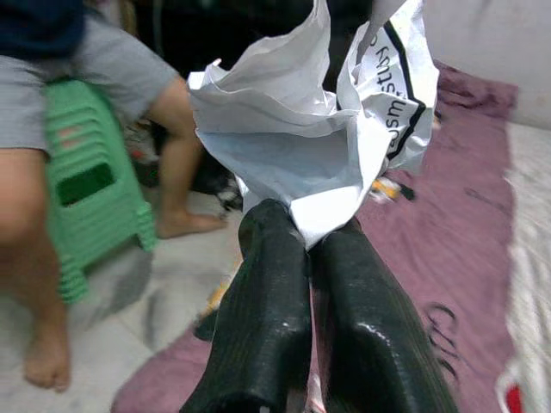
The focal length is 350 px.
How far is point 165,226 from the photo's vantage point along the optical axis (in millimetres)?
1134

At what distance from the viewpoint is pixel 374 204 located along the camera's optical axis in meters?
0.693

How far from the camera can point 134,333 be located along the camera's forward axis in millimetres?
934

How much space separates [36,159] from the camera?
64.3 centimetres

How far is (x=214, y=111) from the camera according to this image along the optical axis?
0.094m

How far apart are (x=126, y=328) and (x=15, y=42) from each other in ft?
2.310

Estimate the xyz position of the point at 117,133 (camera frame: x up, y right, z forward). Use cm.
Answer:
(18.6, -40.9, 91.2)

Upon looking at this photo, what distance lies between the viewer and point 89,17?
2.664 feet

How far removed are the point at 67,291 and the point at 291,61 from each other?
1062 mm

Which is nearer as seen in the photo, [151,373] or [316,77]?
[316,77]

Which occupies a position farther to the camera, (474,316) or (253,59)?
(474,316)

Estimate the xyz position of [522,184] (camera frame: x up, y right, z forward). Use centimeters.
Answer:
(5.0, 60.4, 85.2)

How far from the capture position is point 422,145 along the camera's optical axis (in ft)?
0.365

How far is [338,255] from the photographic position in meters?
0.067

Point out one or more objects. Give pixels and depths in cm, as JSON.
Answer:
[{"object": "crumpled white paper", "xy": [301, 129], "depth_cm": 9.4}]

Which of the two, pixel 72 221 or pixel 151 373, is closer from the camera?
pixel 151 373

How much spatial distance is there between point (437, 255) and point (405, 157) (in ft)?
1.726

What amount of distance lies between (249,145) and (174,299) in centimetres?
100.7
